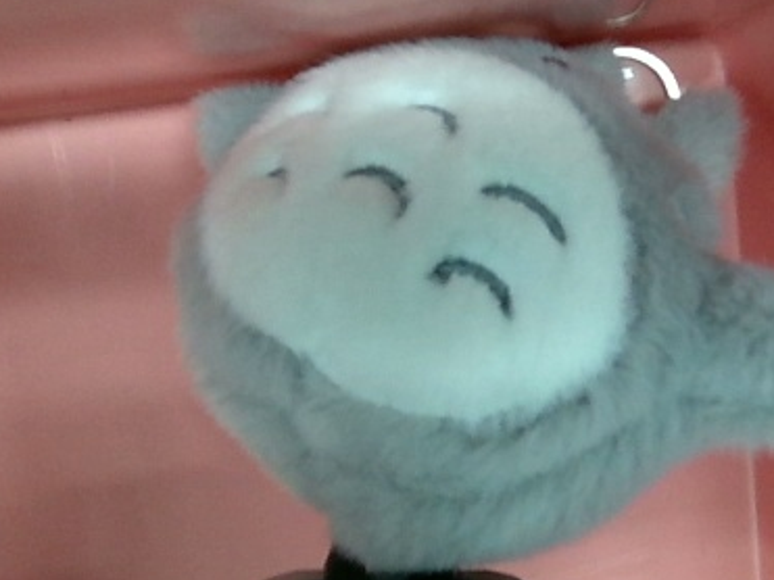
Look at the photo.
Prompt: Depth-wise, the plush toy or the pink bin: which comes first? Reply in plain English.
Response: The plush toy is closest.

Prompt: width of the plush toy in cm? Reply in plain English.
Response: Around 8.1 centimeters, I'd say.

